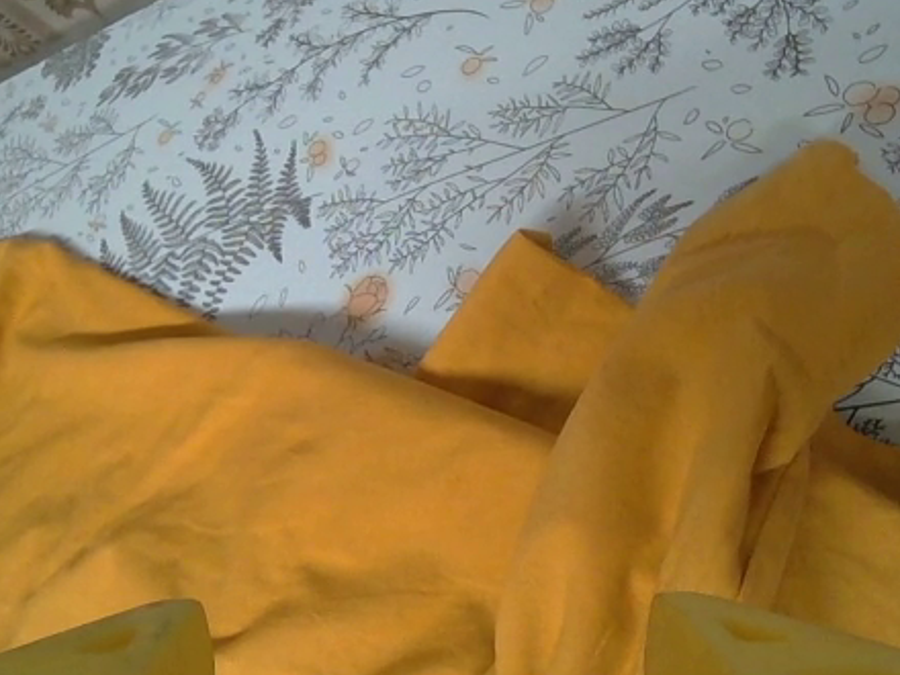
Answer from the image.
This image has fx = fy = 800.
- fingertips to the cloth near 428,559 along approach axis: 5.5 inches
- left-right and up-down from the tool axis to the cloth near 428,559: right: 0.1 inches and down: 4.3 inches
